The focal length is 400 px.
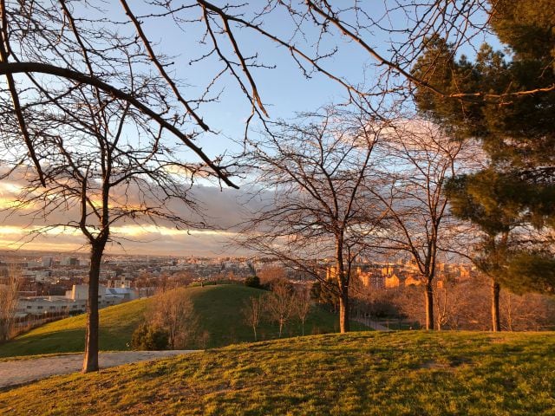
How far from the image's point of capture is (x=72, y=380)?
8.79m

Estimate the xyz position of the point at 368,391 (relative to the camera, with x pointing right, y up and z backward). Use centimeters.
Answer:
(131, -265, -579)

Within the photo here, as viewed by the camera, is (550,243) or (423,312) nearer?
(550,243)

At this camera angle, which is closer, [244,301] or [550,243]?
[550,243]

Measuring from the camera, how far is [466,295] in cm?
2400

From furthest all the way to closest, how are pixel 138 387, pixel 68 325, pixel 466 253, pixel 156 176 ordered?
1. pixel 68 325
2. pixel 466 253
3. pixel 138 387
4. pixel 156 176

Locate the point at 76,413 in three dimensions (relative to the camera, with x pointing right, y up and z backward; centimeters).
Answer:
(-299, -307, -595)

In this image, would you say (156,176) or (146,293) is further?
(146,293)

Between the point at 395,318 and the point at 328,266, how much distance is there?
3940 cm

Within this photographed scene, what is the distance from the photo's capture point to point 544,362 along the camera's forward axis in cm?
687

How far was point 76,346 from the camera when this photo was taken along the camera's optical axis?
88.5 ft

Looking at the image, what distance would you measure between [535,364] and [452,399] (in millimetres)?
2538

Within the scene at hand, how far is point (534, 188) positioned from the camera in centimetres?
865

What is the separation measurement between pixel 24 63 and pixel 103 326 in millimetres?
35607

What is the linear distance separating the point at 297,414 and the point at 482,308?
23.7 m

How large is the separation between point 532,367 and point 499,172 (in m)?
4.91

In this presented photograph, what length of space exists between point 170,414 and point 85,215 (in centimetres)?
467

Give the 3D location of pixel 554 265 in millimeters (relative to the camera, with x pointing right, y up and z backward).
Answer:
(6262, -1303, -9039)

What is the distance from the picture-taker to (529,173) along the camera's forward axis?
9.93 meters

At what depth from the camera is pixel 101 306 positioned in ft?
197

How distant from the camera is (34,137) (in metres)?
3.35

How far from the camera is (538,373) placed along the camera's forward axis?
6219 millimetres

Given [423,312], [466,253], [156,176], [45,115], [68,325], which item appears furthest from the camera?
[68,325]
